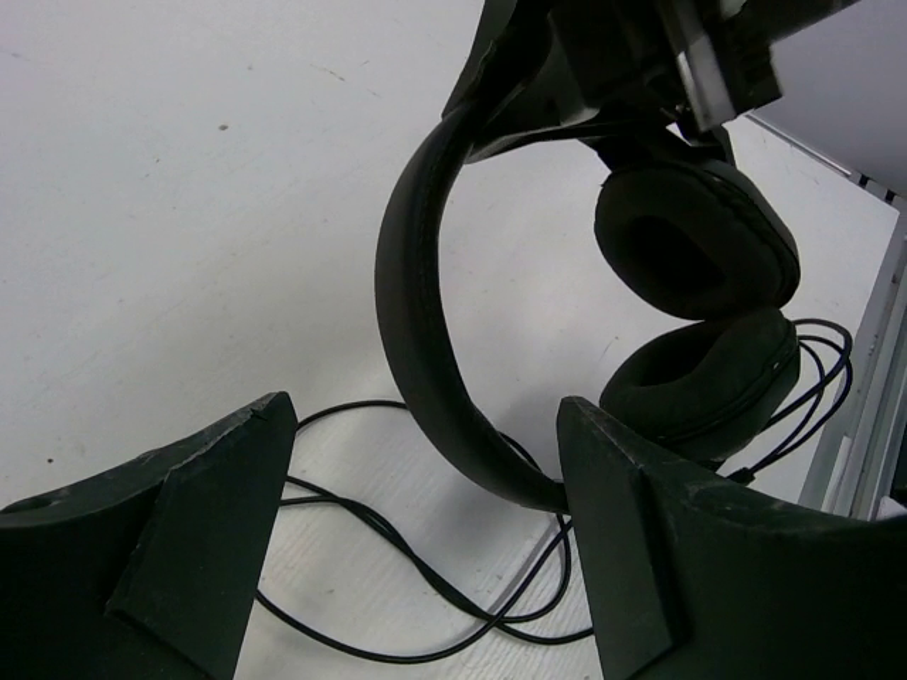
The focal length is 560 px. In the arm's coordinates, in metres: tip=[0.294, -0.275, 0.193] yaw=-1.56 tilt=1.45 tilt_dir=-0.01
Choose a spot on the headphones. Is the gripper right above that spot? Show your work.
Headphones: at (688, 233)
Going straight down, the gripper lands at: (371, 547)
Gap right in the picture: about 0.111 m
Gap up in the picture: about 0.098 m
Picture right, in the arm's axes = (cos(yaw), sin(yaw)) = (cos(-1.56), sin(-1.56)) = (0.011, -1.000)
Picture up, in the arm's axes = (-sin(yaw), cos(yaw)) = (1.000, 0.011)
Move = gap right * picture right + gap up * picture up = 0.111 * (0.011, -1.000) + 0.098 * (1.000, 0.011) = (0.099, -0.110) m
Target = tip + move = (0.294, -0.275) + (0.099, -0.110) = (0.393, -0.385) m
Distance to move = sqrt(0.099^2 + (-0.110)^2) = 0.148 m
Lined up (within 0.02 m)? 0.148 >= 0.02, so no
